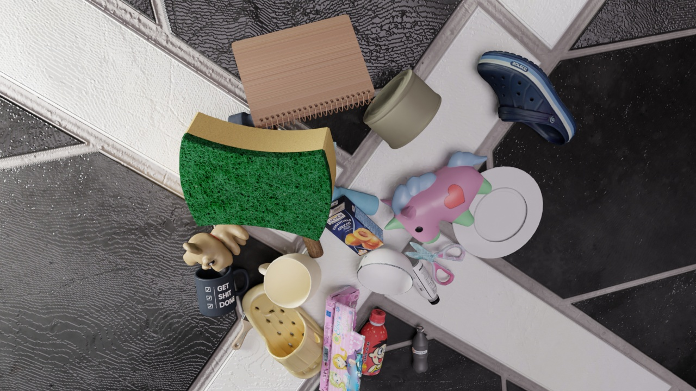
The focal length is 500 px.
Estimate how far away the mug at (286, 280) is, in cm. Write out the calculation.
Opposite edges: (259, 272), (321, 272)
Real span ≈ 12.0 cm
Span in the image = 321 - 259 = 62 px
Distance = focal length * real span / span in the image = 500 * 12.0 / 62 = 96.8 cm
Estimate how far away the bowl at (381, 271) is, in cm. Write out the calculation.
Opposite edges: (356, 272), (413, 272)
Real span ≈ 11.4 cm
Span in the image = 413 - 356 = 57 px
Distance = focal length * real span / span in the image = 500 * 11.4 / 57 = 100.0 cm
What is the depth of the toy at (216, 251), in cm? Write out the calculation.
Opposite edges: (184, 261), (248, 233)
Real span ≈ 13.0 cm
Span in the image = sqrt((248 - 184)^2 + (261 - 233)^2) = 70 px
Distance = focal length * real span / span in the image = 500 * 13.0 / 70 = 92.9 cm
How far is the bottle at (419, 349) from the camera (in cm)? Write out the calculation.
Opposite edges: (419, 325), (419, 373)
Real span ≈ 10.8 cm
Span in the image = 373 - 325 = 48 px
Distance = focal length * real span / span in the image = 500 * 10.8 / 48 = 112.5 cm
